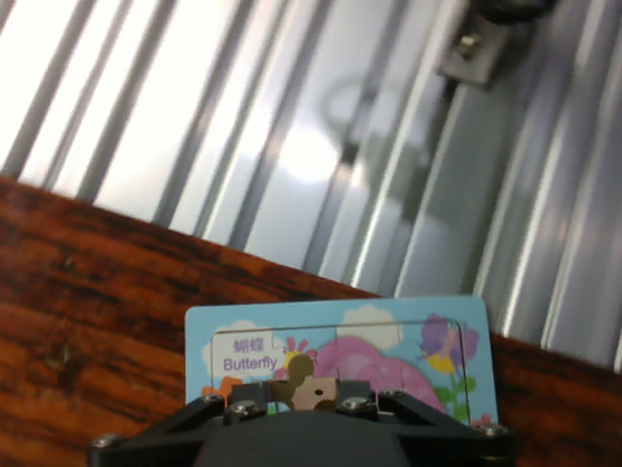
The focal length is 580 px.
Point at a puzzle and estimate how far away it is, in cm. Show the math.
Pixel: (401, 344)
Opposite edges: (187, 359), (490, 359)
Apparent span = 490 − 187 = 303 px
Actual span ≈ 14.7 cm
Distance = focal length × actual span / apparent span = 580 × 14.7 / 303 = 28.1 cm
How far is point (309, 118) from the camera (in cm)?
31.0
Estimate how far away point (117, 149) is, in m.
0.302
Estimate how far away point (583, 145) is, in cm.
31.4
